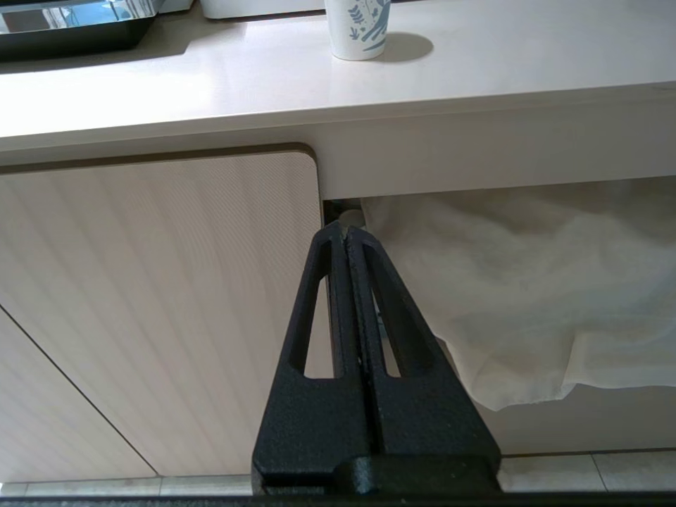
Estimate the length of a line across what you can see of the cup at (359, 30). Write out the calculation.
Real span ≈ 5.3 cm
Endpoints: (329, 30), (386, 30)
Apparent span = 386 − 329 = 57 px
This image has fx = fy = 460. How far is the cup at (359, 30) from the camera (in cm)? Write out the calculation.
Depth = focal length × real span ÷ apparent span = 460 × 5.3 ÷ 57 = 42.8 cm
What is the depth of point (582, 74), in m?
0.391
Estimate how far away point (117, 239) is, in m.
0.484
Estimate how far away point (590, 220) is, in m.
0.663
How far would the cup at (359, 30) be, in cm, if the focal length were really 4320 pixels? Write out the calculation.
Depth = focal length × real span ÷ apparent span = 4320 × 5.3 ÷ 57 = 401.7 cm
